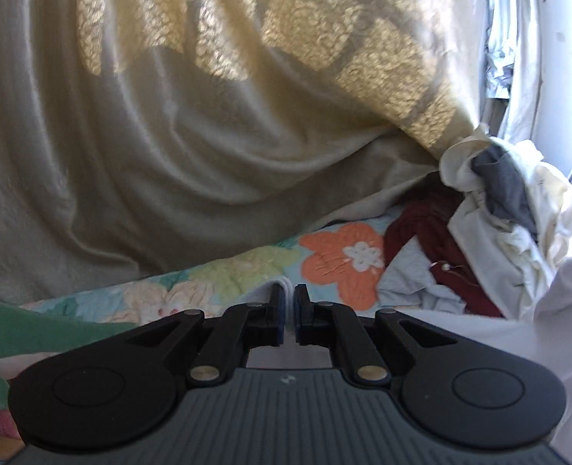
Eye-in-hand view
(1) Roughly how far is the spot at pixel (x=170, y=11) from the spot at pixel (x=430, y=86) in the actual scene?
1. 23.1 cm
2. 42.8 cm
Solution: 2
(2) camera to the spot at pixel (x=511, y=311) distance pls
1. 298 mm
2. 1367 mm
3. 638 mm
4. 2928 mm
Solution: 1
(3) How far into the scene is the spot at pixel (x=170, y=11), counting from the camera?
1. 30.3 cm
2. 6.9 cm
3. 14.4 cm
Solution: 1
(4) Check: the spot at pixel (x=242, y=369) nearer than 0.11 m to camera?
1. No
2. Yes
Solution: 2
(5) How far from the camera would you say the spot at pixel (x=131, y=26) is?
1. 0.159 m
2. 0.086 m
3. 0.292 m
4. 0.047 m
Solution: 3
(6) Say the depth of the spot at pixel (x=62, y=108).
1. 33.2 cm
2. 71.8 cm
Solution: 1
